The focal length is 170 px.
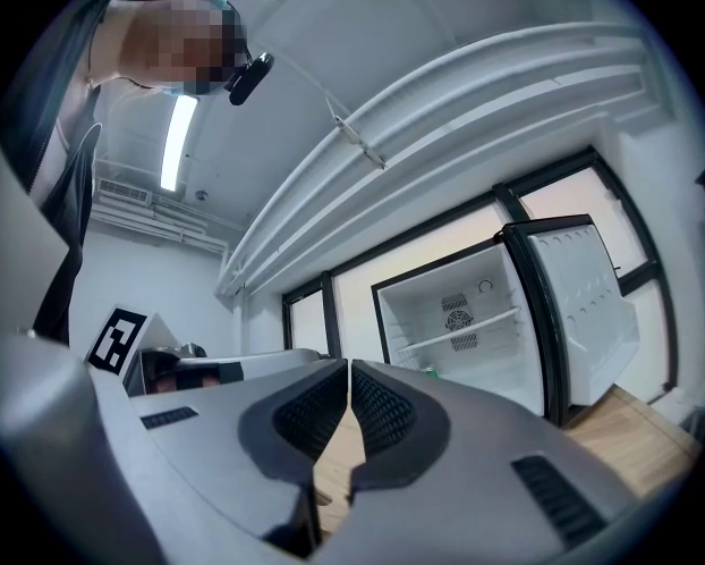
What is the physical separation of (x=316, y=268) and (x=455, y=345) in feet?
4.62

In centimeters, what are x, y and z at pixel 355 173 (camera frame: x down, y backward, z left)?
(-67.3, -93.5, -1.9)

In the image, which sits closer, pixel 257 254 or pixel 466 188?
pixel 466 188

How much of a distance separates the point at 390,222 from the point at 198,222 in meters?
3.02

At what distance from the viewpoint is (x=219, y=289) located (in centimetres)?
225.4

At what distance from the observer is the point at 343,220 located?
135.1 centimetres

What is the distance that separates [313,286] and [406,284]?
1.54m

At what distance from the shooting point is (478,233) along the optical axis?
953 mm

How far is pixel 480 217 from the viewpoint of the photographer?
95.7 centimetres

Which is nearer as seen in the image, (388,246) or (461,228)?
(461,228)

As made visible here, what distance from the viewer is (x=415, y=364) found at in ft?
1.82

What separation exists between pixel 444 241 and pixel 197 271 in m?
3.27

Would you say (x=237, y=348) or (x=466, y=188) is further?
(x=237, y=348)

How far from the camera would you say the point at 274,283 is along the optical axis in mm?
2013

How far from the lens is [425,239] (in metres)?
1.21

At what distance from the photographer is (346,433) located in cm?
49.0

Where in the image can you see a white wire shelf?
[472, 329]

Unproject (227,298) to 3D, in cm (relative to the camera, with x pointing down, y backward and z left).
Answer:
(28.5, -243.0, 206.2)
